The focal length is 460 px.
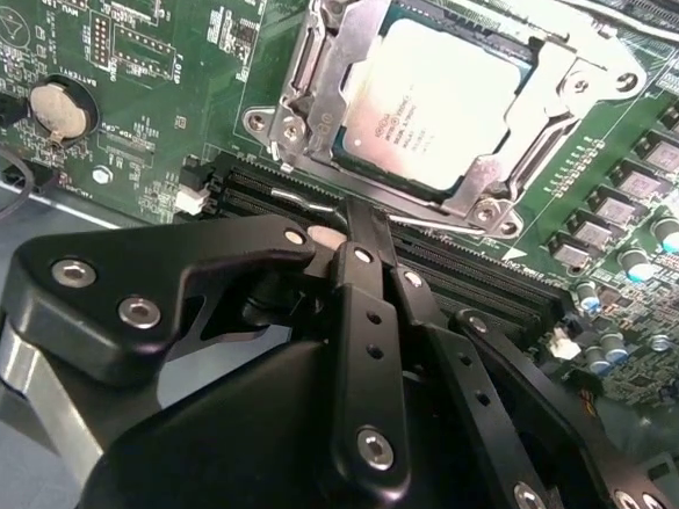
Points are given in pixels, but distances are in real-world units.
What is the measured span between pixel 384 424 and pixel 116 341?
40 mm

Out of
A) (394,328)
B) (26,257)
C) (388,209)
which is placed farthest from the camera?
(388,209)

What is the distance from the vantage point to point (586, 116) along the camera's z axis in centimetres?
13.7

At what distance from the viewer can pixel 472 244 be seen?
0.172 meters

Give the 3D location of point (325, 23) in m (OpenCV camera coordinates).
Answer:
(-0.004, -0.064, 0.125)

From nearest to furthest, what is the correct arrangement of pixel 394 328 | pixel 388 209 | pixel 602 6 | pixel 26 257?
pixel 26 257 → pixel 394 328 → pixel 602 6 → pixel 388 209

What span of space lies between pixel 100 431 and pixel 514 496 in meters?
0.059

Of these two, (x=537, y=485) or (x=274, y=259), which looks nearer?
(x=537, y=485)

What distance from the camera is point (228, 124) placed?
0.155 m

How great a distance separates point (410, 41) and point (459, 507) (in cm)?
11.0

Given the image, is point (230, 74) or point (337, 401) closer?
point (337, 401)

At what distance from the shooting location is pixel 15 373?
0.230 ft

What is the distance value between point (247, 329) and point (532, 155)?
99mm

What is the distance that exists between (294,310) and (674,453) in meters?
0.167

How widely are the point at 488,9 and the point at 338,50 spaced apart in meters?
0.041

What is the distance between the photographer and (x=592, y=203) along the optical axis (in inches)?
5.91

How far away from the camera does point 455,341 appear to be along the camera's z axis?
0.100 m

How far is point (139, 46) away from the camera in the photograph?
14.3cm

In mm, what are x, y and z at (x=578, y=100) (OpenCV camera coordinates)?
(67, -43, 129)

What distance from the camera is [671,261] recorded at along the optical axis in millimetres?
163

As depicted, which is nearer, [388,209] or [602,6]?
[602,6]

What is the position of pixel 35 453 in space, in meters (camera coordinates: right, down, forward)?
(-0.082, 0.054, 0.122)

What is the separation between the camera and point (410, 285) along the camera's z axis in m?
0.122
